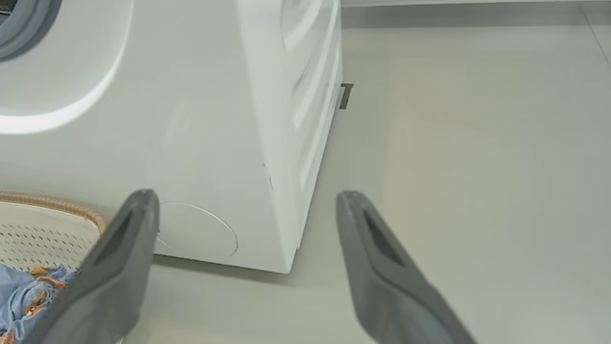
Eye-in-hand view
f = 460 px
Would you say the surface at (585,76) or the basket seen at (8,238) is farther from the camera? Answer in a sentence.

Of the surface at (585,76) and the basket seen at (8,238), the one farther from the camera is the surface at (585,76).

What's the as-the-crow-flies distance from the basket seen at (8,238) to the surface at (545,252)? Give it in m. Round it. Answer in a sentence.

The segment joining the basket seen at (8,238) and the surface at (545,252) has a length of 0.66m.

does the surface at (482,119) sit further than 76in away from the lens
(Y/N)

N.

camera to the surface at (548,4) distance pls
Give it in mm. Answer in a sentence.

The estimated depth of the surface at (548,4) from the camera is 1064mm.

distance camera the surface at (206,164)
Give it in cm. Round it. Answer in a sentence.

Along the camera's viewing axis, the surface at (206,164) is 42cm out.

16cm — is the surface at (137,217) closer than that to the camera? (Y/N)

Y.

